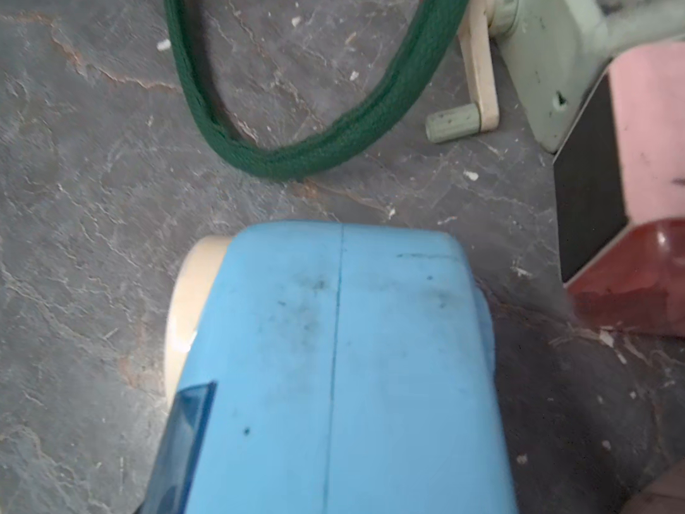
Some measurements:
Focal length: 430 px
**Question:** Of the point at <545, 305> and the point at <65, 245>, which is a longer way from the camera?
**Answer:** The farther one is the point at <65, 245>.

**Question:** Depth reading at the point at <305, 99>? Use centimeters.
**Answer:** About 20.2 cm.

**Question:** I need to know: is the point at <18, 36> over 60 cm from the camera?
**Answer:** No

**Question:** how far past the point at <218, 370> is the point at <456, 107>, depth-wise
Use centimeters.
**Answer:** That's about 11.6 cm.

